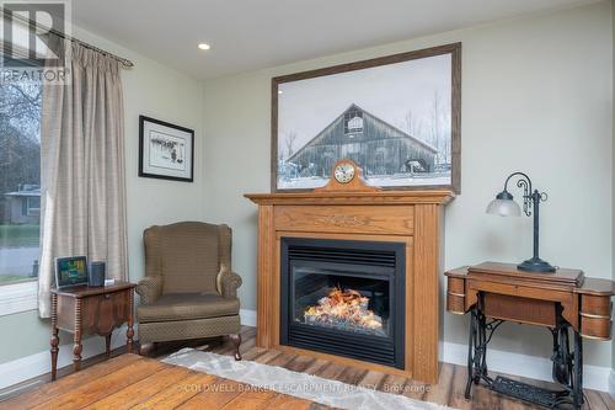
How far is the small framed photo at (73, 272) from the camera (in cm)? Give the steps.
Opposite edges: (55, 271), (87, 271)
Real span ~ 22.3 cm
Apparent span = 87 - 55 = 32 px
Focal length ~ 370 px
Distance = focal length * real span / apparent span = 370 * 22.3 / 32 = 257.8 cm
